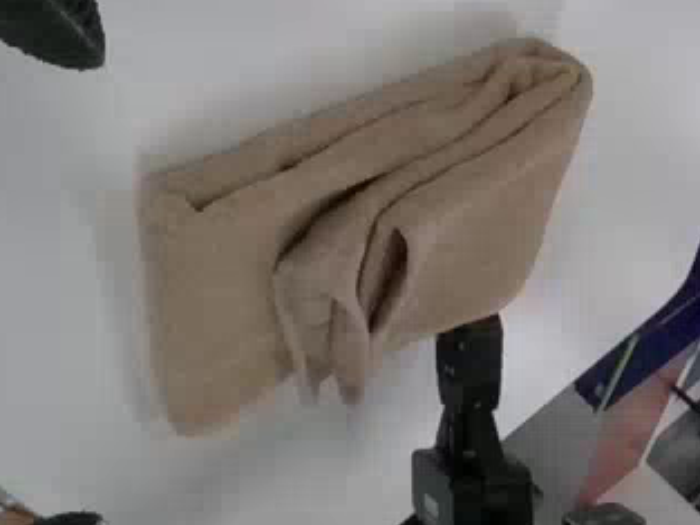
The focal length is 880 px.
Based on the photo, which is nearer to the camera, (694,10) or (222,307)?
(222,307)

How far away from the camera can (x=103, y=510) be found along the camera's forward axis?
1.599ft

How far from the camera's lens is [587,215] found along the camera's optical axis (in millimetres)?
637

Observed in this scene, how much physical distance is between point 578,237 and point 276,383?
28.3cm

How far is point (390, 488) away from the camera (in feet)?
2.502

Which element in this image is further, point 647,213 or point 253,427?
point 647,213

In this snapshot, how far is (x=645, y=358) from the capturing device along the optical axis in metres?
2.351

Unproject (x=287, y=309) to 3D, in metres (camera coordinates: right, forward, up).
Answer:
(-0.030, 0.438, -0.023)

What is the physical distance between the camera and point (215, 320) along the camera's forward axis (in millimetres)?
420

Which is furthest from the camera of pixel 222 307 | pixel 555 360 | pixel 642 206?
pixel 555 360

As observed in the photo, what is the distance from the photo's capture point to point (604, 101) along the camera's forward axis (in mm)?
538

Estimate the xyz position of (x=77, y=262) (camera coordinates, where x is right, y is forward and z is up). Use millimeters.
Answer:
(-105, 356, 0)

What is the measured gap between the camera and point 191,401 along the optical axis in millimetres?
454

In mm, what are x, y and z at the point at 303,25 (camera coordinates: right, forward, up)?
(-17, 346, 91)

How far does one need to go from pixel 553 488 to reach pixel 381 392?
4913 mm

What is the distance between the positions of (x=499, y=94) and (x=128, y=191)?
0.623 ft

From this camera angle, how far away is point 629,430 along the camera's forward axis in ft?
18.083

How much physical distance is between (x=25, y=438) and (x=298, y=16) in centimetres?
22.2

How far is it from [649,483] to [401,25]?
6.818m

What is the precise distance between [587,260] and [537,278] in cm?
6.4

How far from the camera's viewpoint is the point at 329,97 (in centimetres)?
38.1

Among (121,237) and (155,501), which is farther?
(155,501)

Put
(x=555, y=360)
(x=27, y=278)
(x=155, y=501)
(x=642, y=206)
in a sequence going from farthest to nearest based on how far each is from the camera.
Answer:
(x=555, y=360) > (x=642, y=206) > (x=155, y=501) > (x=27, y=278)
